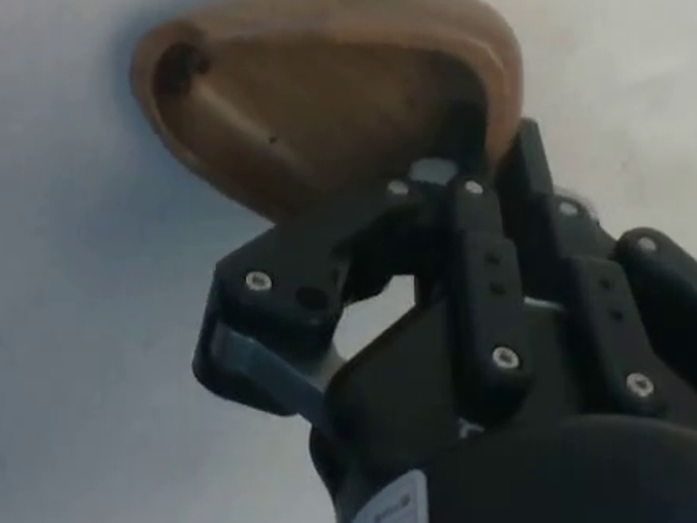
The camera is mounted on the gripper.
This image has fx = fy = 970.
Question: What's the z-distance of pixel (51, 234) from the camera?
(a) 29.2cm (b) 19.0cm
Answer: (a) 29.2cm

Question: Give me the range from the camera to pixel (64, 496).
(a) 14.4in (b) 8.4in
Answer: (a) 14.4in

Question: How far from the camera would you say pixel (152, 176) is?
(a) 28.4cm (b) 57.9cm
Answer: (a) 28.4cm

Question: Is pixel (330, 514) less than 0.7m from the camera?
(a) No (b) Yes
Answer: (b) Yes

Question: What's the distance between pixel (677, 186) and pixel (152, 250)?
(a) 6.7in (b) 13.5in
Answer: (a) 6.7in

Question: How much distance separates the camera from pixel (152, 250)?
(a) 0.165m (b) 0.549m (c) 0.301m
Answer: (c) 0.301m

